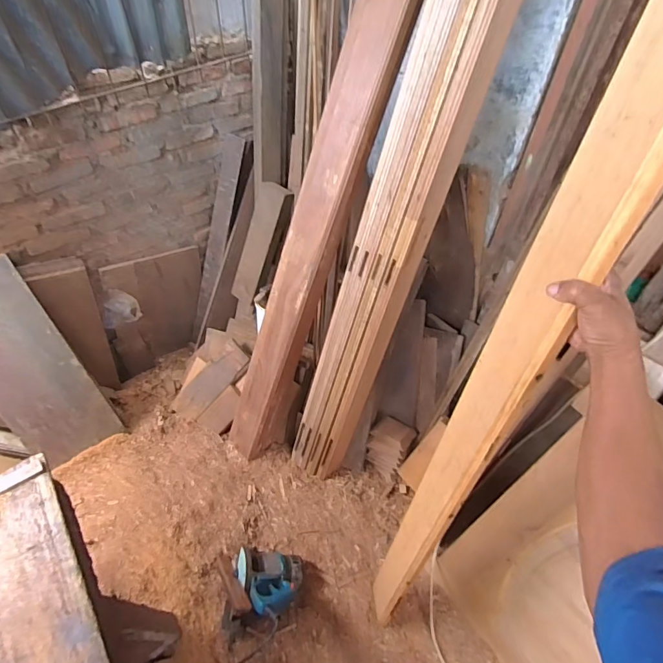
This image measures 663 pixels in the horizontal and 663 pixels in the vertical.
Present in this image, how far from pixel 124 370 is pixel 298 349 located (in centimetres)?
91.8

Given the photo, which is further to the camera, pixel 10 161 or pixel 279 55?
pixel 279 55

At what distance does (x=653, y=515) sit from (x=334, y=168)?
0.933 m

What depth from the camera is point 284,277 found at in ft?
4.054

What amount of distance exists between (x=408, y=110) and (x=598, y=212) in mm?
598

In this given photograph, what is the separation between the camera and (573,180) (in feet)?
1.583

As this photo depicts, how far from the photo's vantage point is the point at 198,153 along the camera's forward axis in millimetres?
1601

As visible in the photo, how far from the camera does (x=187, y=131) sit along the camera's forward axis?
4.991ft

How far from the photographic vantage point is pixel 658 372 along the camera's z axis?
3.304ft

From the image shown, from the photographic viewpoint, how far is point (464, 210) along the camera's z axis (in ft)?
4.367

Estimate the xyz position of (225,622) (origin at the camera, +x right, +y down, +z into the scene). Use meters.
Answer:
(-0.297, 0.814, 1.174)

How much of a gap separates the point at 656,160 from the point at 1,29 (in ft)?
4.507

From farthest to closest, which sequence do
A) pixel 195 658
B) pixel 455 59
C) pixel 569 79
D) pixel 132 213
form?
pixel 132 213 > pixel 195 658 > pixel 569 79 > pixel 455 59

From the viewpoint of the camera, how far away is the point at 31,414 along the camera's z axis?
4.641ft

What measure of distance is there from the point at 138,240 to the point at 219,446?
0.865 m

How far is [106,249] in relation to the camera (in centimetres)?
158.4

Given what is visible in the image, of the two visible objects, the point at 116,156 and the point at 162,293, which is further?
the point at 162,293

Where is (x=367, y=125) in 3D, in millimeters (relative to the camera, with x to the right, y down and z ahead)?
(85, -491, 999)

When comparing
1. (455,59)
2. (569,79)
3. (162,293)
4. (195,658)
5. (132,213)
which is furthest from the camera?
(162,293)

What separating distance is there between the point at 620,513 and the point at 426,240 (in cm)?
79.0

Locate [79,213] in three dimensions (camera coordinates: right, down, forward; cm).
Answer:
(-87.4, -41.0, 145.9)

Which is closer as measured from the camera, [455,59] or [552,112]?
[455,59]

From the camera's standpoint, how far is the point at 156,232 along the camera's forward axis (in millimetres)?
1686
